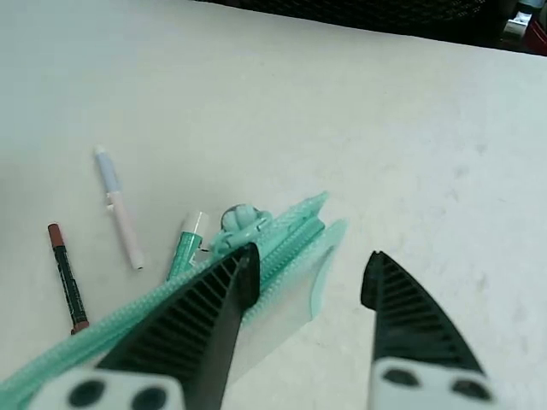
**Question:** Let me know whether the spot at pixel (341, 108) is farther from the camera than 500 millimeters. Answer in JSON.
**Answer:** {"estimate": false}

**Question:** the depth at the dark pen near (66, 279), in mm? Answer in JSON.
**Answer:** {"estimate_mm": 284}

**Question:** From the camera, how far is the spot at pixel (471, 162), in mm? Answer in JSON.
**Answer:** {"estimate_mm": 292}

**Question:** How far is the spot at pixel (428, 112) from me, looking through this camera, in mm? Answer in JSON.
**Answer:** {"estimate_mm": 303}

